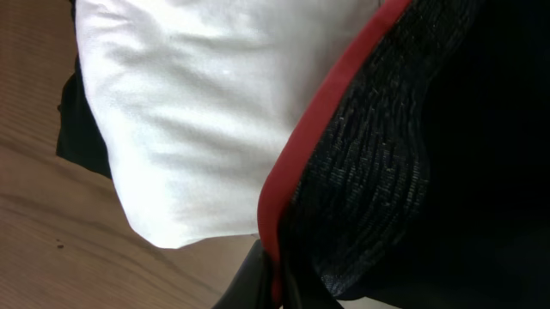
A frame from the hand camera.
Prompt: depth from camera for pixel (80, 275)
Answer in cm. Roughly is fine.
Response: roughly 31 centimetres

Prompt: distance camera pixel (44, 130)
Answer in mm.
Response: roughly 280 millimetres

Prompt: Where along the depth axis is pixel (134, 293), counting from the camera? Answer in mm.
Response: roughly 294 millimetres

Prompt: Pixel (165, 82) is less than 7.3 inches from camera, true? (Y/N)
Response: Y

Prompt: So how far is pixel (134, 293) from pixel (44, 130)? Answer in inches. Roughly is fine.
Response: roughly 8 inches

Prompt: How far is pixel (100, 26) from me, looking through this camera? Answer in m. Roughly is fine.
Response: roughly 0.13 metres

